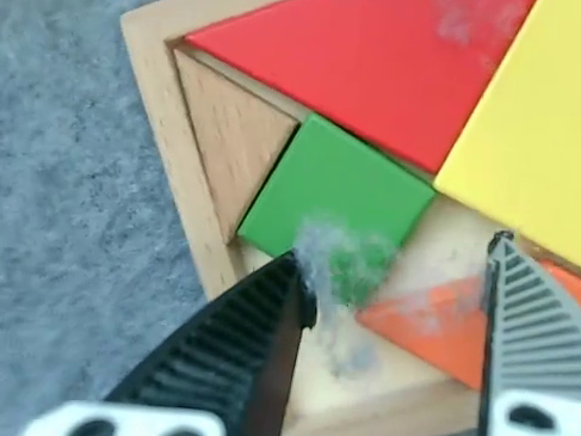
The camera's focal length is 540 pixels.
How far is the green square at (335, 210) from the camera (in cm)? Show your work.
Physical span ~ 3.4 cm
Opposite edges: (273, 172), (395, 248)
Apparent span = sqrt((395 - 273)**2 + (248 - 172)**2) = 144 px
Distance from the camera = focal length * physical span / apparent span = 540 * 3.4 / 144 = 12.8 cm
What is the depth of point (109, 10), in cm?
13.9
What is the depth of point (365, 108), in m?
0.124
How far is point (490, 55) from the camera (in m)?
0.120
